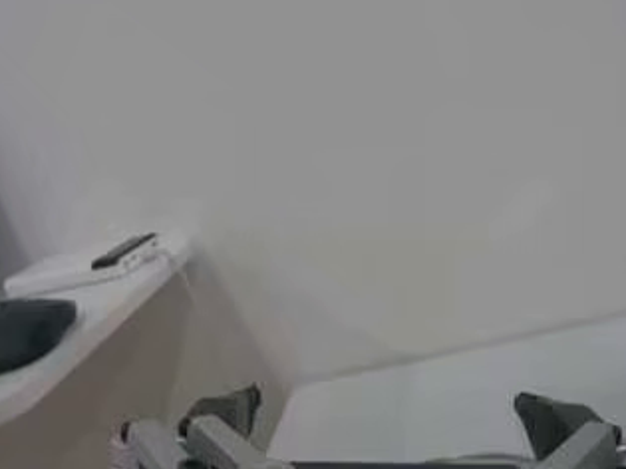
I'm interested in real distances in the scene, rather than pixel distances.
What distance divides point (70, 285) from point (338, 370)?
315 millimetres

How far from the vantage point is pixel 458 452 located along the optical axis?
1.884 feet

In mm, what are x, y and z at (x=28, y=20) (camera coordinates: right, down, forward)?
(-312, -235, 747)

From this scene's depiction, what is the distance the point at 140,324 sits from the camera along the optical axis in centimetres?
82.0

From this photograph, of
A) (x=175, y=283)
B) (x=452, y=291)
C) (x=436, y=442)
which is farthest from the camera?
(x=175, y=283)

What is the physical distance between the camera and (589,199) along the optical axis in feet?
2.184

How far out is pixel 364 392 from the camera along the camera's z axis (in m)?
0.725

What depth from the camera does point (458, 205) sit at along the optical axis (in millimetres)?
698

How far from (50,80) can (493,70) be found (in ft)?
1.606

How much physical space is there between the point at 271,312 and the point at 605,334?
14.76 inches

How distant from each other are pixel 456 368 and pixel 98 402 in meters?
0.469

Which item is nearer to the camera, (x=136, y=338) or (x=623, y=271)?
(x=623, y=271)

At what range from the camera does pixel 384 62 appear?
67.5 centimetres

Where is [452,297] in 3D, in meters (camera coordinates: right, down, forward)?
(0.158, 0.071, 0.728)

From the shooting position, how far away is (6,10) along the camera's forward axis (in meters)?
0.749

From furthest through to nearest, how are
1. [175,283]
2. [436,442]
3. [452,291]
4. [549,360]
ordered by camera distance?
1. [175,283]
2. [452,291]
3. [549,360]
4. [436,442]

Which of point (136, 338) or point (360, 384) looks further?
point (136, 338)

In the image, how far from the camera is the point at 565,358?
64.6 cm

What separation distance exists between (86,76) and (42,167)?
4.90 inches

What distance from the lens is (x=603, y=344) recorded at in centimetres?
64.6

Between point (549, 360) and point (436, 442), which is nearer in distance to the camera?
point (436, 442)

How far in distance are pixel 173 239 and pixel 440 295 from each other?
311 millimetres

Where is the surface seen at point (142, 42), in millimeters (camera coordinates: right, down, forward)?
(-183, -207, 726)
